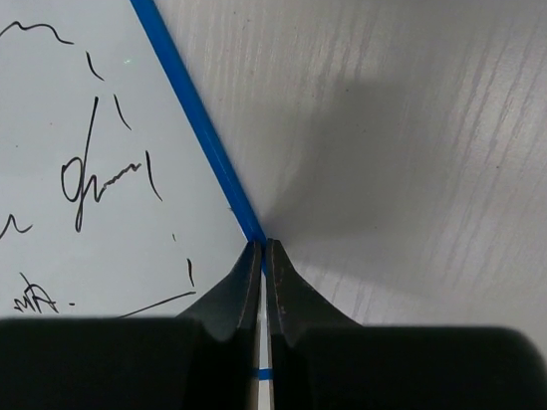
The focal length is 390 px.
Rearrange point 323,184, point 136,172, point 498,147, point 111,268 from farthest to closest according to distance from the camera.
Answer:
point 111,268, point 136,172, point 323,184, point 498,147

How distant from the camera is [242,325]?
74 mm

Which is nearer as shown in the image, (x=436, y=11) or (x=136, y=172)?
(x=436, y=11)

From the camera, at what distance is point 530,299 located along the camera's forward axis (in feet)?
0.43

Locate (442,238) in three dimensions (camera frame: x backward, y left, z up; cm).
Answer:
(-13.2, -5.7, -1.1)

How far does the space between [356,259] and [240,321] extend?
0.08m

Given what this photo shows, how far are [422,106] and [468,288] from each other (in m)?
0.07

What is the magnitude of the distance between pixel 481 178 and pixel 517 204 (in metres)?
0.01

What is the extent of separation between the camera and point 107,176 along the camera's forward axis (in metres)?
0.16

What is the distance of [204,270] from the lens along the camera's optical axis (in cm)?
16.7

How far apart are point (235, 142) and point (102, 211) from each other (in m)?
0.07

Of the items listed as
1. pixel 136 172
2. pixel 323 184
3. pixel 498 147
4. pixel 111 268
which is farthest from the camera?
pixel 111 268

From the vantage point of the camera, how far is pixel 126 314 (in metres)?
0.20

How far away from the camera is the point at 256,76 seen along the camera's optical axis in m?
0.13

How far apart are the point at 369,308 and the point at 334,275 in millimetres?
20

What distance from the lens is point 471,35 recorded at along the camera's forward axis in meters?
0.11

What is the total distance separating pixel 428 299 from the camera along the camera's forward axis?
5.61 inches

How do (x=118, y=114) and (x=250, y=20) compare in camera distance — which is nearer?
(x=250, y=20)

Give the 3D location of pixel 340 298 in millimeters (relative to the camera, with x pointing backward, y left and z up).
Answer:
(-153, -26, -37)

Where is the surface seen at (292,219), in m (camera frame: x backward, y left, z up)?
(-0.145, -0.007, -0.005)

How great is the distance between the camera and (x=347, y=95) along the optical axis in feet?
0.40

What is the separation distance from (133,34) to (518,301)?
16.3 centimetres

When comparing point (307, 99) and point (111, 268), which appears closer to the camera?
point (307, 99)
